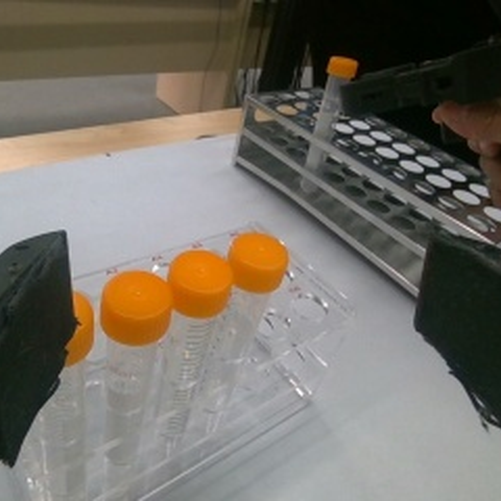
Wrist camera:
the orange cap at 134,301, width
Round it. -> 2 cm
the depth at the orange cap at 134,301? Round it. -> 13 cm
